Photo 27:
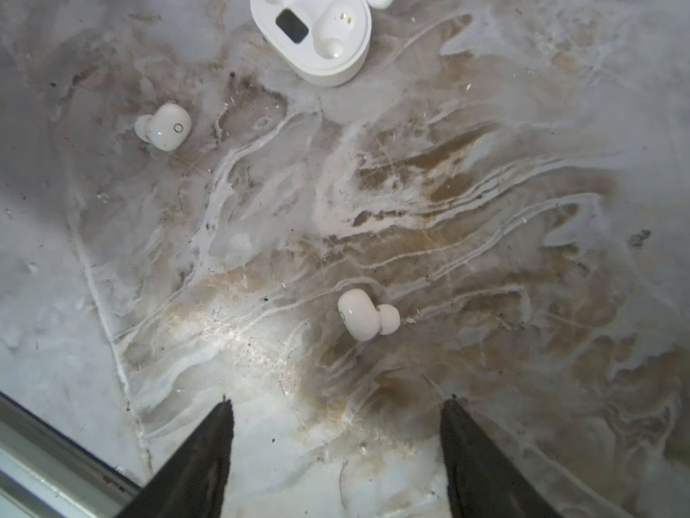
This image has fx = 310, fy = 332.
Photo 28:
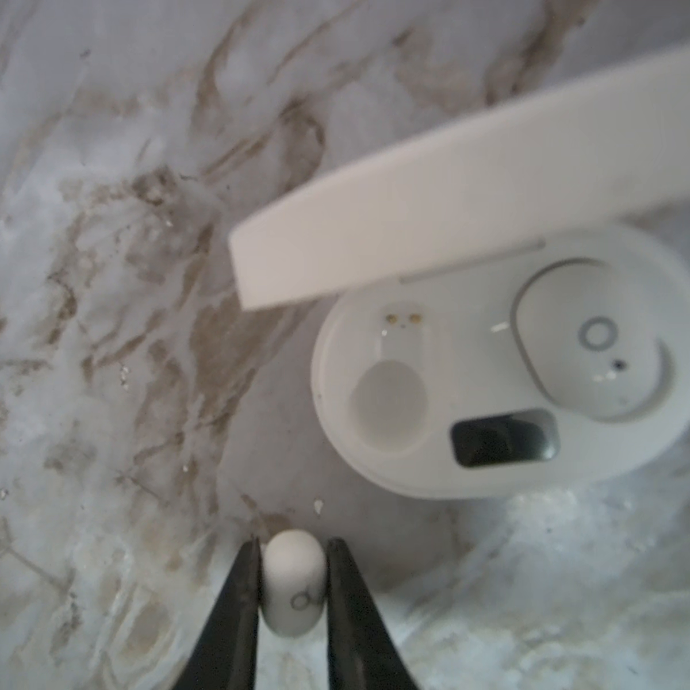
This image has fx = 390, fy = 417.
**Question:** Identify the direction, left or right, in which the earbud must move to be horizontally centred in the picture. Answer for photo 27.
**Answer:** Right

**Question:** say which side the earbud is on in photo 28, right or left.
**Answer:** Right

